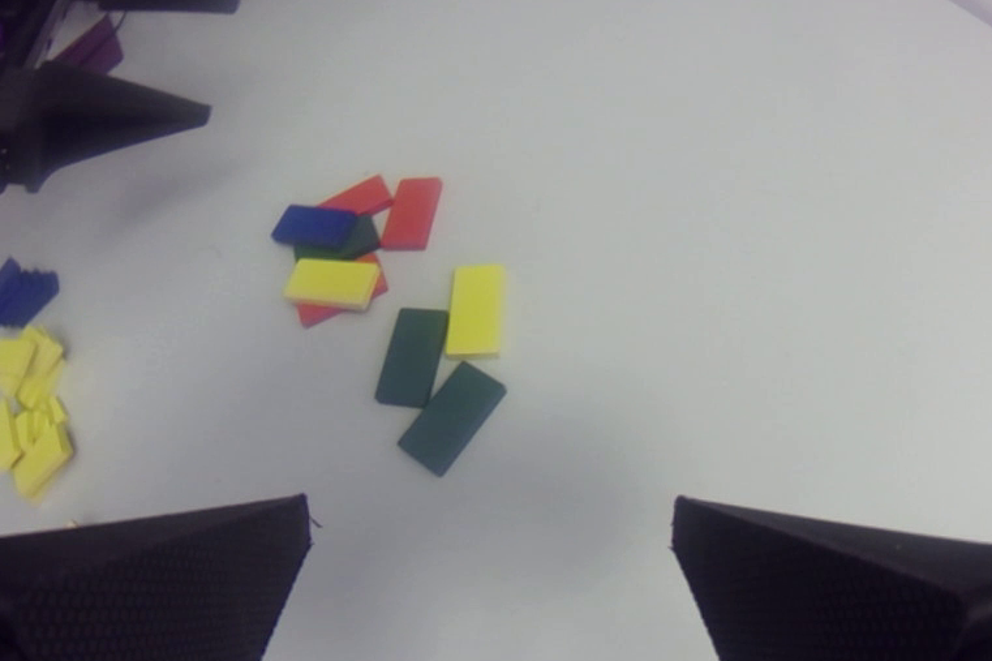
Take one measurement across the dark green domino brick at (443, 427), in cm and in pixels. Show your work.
True size ~ 4.1 cm
Endpoints: (419, 460), (485, 374)
Apparent size = sqrt((485 - 419)**2 + (460 - 374)**2) = 108 px
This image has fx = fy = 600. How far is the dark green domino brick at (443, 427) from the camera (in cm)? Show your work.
Distance = focal length * true size / apparent size = 600 * 4.1 / 108 = 22.8 cm
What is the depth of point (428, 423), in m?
0.223
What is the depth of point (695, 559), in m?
0.098
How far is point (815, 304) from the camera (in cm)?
22.2
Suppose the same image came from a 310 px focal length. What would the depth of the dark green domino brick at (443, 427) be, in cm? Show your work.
Distance = focal length * true size / apparent size = 310 * 4.1 / 108 = 11.8 cm
